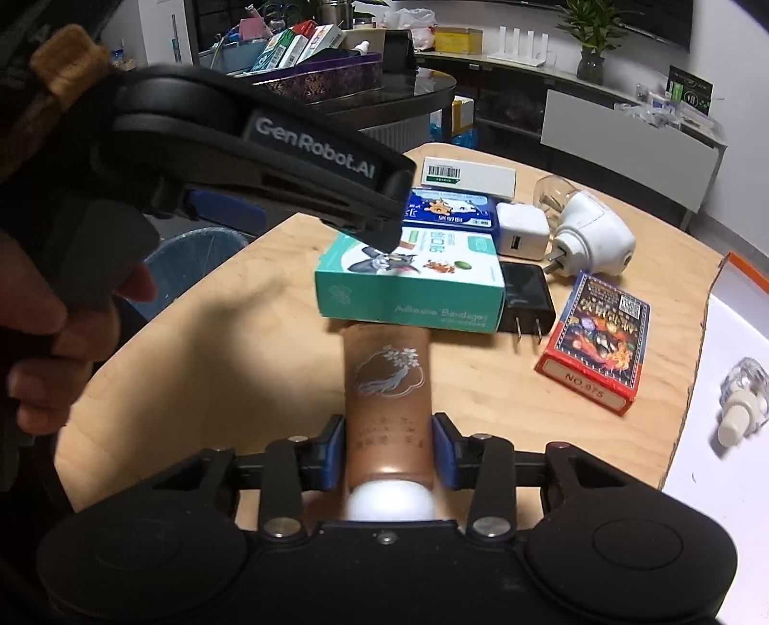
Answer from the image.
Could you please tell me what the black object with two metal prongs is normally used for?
Charging electronic devices
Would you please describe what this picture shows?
A gripper holds a brown bottle with a white cap over a wooden table with small boxes, chargers and a red card pack, while a hand holds another device at the left.
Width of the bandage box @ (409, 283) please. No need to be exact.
10 centimeters
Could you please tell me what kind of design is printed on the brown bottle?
A white tree with blossoms
